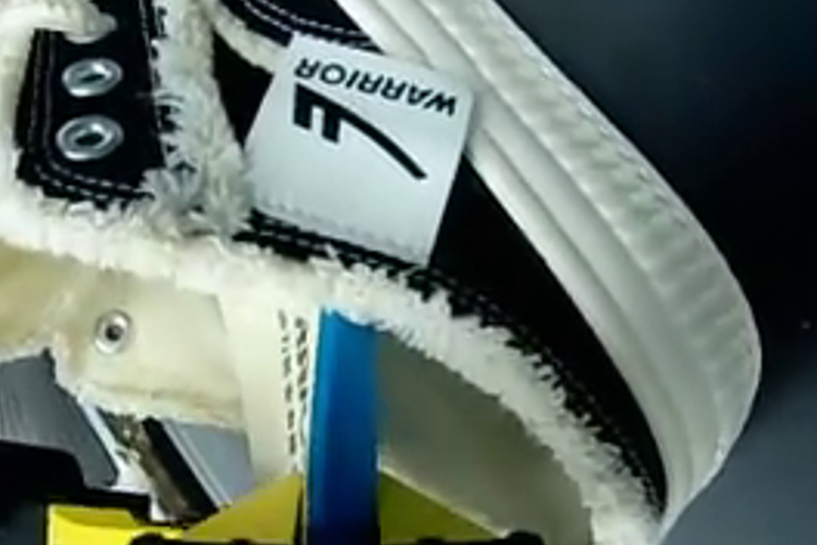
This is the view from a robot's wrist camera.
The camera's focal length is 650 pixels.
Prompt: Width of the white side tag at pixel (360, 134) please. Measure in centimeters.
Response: 3.3 centimeters

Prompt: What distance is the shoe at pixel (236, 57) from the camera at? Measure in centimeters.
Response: 12.0 centimeters

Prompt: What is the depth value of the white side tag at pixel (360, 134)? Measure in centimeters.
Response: 10.5 centimeters

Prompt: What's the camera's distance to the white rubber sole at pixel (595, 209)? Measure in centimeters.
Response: 10.1 centimeters

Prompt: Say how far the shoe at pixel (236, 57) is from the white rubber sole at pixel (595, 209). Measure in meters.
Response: 0.071 meters

